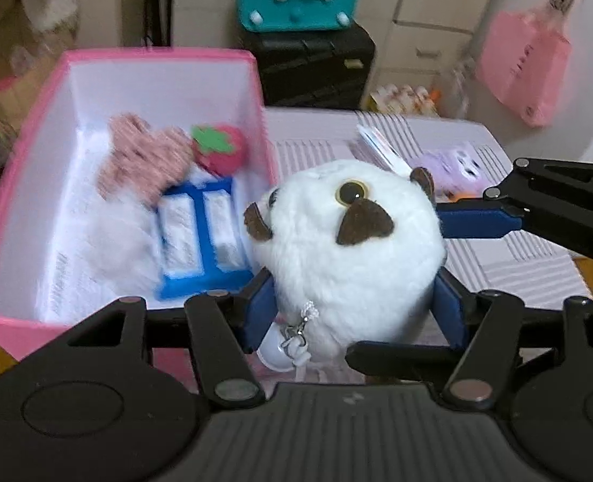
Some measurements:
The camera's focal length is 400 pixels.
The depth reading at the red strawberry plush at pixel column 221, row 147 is 39.5cm.
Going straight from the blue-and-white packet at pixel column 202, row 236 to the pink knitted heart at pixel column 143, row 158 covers 9.1cm.
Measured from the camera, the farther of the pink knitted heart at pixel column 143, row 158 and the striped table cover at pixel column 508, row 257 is the striped table cover.
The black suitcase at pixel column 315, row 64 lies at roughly 95.0cm from the camera.
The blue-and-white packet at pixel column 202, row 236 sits 34.6cm from the camera.
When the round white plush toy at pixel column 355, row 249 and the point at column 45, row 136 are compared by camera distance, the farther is the point at column 45, row 136.
